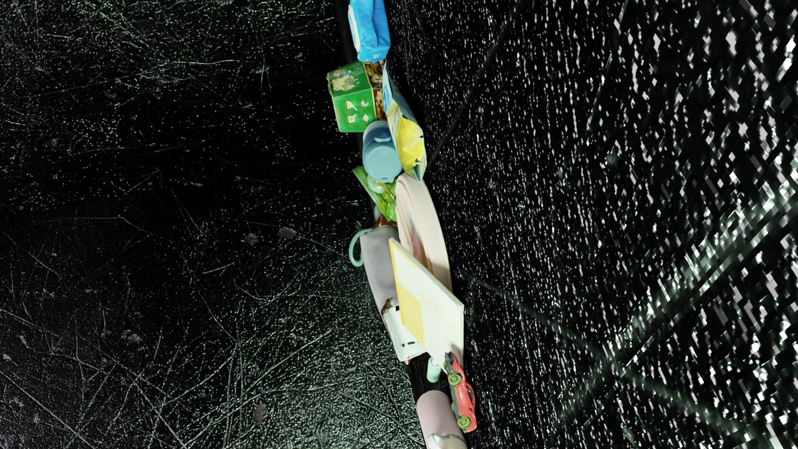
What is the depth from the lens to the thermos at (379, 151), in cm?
91.7
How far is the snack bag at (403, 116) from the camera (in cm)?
79.0
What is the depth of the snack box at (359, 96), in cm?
103.9
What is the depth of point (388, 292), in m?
0.95
